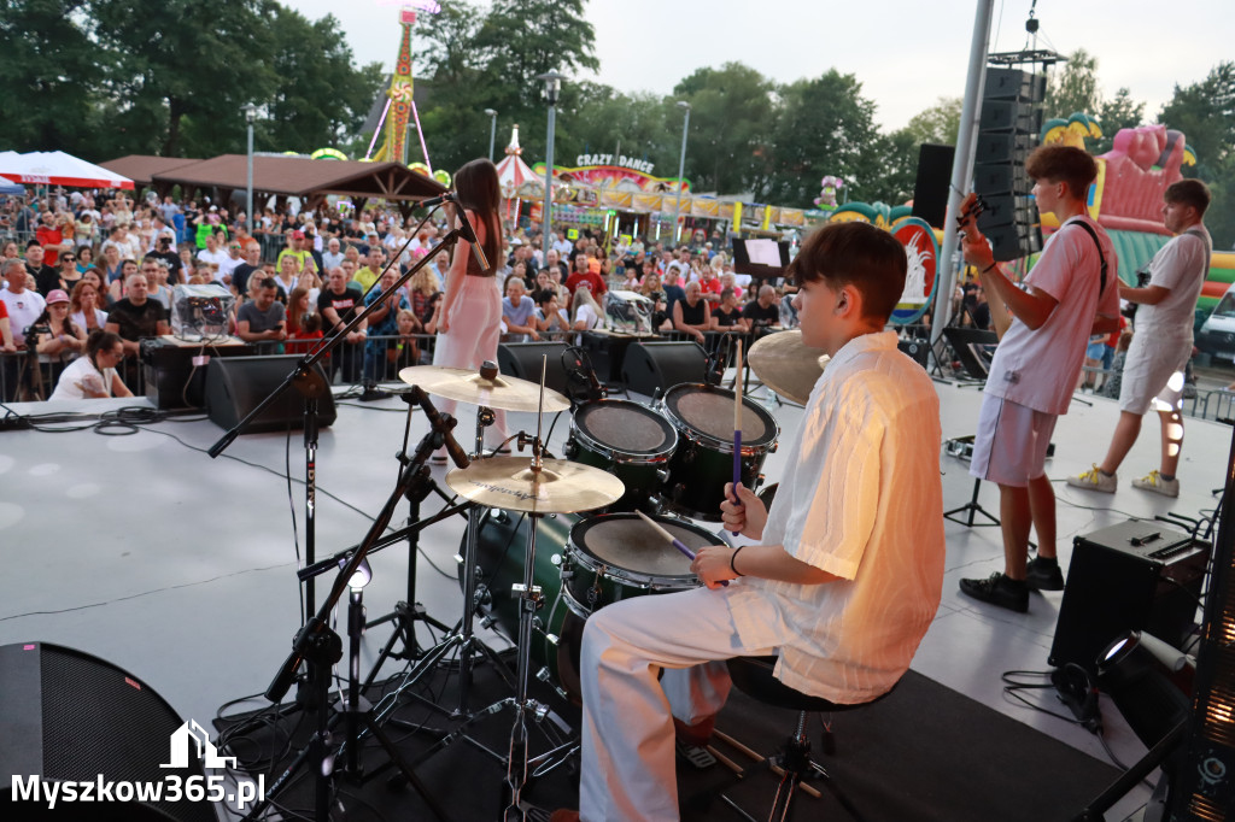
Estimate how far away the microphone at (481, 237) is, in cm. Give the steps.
Edge pixels: (475, 211), (476, 276)
Actual span across the line of sight ≈ 20.4 cm
Span in pixels = √((476 - 475)² + (276 - 211)²) = 65 px
Focal length ≈ 870 px
Depth = focal length × actual span / span in pixels = 870 × 20.4 / 65 = 273.0 cm
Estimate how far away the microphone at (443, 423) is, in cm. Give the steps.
Edge pixels: (426, 392), (460, 468)
Actual span across the line of sight ≈ 21.7 cm
Span in pixels = √((460 - 426)² + (468 - 392)²) = 83 px
Depth = focal length × actual span / span in pixels = 870 × 21.7 / 83 = 227.5 cm
